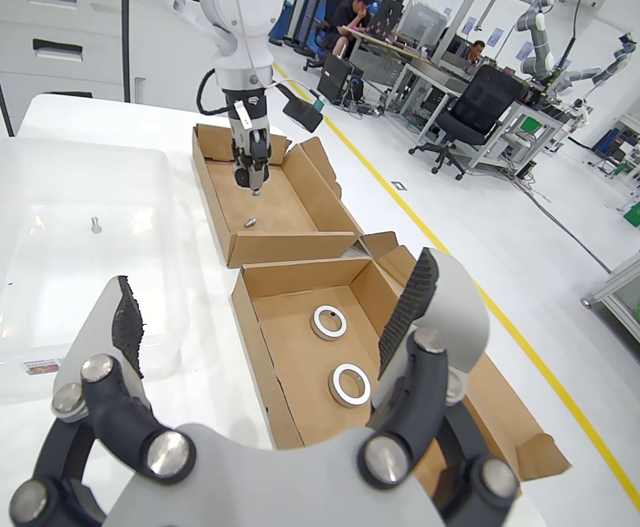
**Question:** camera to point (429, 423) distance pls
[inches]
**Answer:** It's 2.6 in away.

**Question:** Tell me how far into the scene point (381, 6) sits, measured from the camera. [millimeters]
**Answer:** It's about 3543 mm away.

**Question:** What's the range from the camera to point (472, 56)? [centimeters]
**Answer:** 415.7 cm.

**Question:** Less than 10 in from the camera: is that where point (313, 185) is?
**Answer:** nope

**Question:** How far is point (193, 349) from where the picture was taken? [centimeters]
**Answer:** 32.0 cm from the camera.

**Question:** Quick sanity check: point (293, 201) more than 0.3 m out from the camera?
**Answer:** yep

